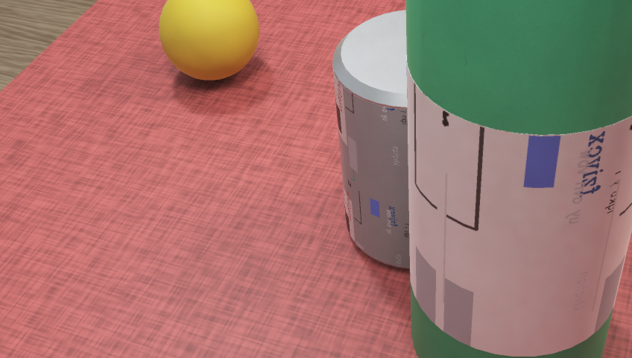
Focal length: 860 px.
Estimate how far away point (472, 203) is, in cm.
29.7
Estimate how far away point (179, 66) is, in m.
0.545
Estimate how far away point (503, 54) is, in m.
0.251
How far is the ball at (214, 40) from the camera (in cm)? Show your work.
True span: about 6.1 cm
Edges: (160, 40), (258, 40)
Span in the image = 258 - 160 = 98 px
Depth = focal length * true span / span in the image = 860 * 6.1 / 98 = 53.5 cm
